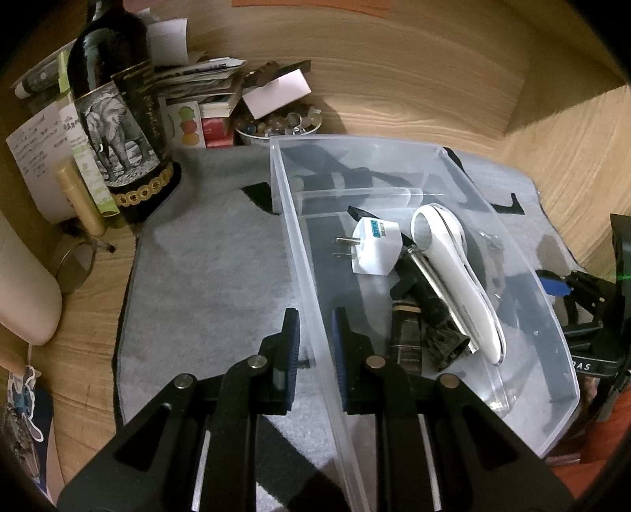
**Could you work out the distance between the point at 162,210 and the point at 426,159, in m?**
Roughly 0.247 m.

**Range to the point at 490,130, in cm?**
Roughly 34.7 cm.

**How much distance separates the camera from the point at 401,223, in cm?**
Roughly 22.8 cm.

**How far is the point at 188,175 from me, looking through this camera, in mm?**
Roughly 202 mm.

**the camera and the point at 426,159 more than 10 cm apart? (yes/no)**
Yes.

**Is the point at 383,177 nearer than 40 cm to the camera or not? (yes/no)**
Yes.

